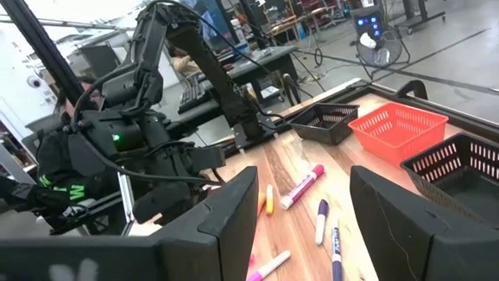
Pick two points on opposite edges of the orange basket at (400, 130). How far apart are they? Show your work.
Physical span ≈ 13.4 cm
Edge pixels: (365, 149), (430, 112)
Apparent span = sqrt((430 - 365)^2 + (149 - 112)^2) = 75 px
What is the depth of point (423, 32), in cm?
421.3
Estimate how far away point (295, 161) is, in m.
0.649
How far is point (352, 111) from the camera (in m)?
0.648
